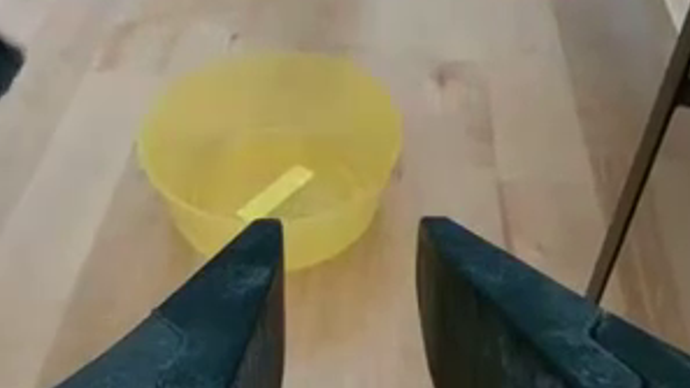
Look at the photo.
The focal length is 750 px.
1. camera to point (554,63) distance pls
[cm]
About 44.9 cm.
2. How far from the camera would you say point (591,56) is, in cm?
About 45.4 cm.
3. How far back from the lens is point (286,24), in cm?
About 47.3 cm.
